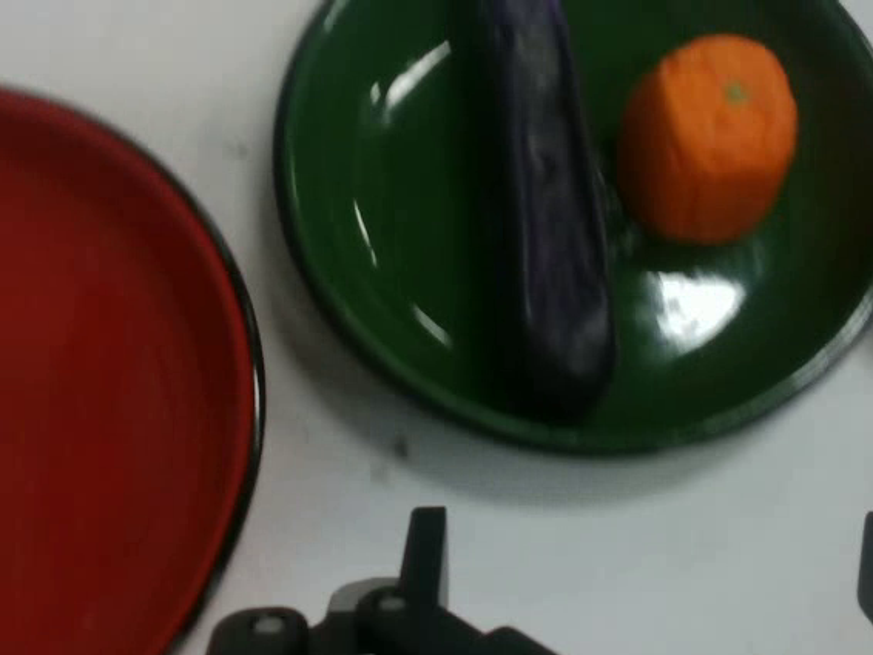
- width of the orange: 6 cm
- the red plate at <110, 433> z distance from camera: 32 cm
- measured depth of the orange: 31 cm
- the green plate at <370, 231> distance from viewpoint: 34 cm
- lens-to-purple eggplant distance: 31 cm
